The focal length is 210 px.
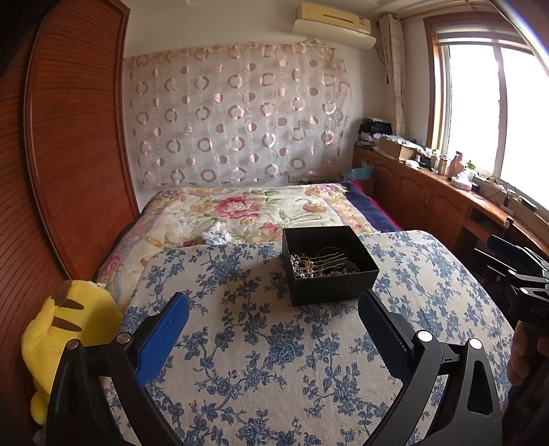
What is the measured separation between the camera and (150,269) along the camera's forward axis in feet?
1.16

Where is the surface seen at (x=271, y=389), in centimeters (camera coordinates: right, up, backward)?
(-0.3, -17.4, -18.8)

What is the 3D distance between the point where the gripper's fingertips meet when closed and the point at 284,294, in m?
0.19

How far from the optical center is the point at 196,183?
6.709ft

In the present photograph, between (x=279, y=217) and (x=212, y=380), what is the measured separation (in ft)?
3.19

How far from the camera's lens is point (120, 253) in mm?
696

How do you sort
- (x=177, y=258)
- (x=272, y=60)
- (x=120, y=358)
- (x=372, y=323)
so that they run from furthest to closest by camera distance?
(x=272, y=60), (x=177, y=258), (x=372, y=323), (x=120, y=358)

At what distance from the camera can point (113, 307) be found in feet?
1.45

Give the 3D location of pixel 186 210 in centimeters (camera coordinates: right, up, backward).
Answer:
(-51.4, 13.3, -116.7)

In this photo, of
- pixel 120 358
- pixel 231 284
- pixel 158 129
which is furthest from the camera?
pixel 158 129

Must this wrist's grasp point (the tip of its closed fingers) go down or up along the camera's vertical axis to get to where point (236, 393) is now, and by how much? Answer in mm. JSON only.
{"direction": "down", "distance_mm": 143}

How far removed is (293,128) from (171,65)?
1.43m

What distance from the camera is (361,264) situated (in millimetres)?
323

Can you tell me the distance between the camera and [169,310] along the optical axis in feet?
0.30

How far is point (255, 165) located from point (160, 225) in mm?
1354

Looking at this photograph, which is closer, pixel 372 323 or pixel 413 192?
pixel 372 323

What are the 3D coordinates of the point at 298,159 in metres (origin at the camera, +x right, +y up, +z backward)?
(0.257, 0.773, -2.114)

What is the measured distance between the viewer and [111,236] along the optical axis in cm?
84.9

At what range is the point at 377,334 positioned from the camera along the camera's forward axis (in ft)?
0.28

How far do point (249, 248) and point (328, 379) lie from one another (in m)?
0.28

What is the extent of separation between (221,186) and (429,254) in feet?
6.64

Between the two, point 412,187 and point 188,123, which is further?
point 188,123

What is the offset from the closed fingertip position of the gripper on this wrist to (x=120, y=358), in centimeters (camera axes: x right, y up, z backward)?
(-5.4, -0.9, 8.1)

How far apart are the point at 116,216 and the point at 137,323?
961mm

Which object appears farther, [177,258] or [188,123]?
[188,123]

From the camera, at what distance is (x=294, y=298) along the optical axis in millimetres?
284

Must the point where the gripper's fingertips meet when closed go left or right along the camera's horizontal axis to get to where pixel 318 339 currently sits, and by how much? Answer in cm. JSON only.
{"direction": "right", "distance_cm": 5.8}
